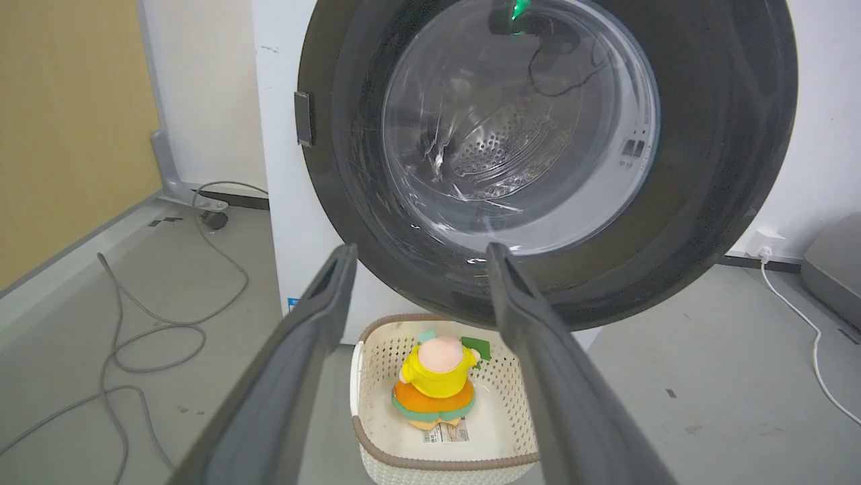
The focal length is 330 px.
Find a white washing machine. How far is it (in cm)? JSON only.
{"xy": [563, 128], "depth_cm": 47.1}
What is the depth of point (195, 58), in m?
0.838
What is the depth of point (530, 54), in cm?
41.6
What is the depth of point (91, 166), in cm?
72.7
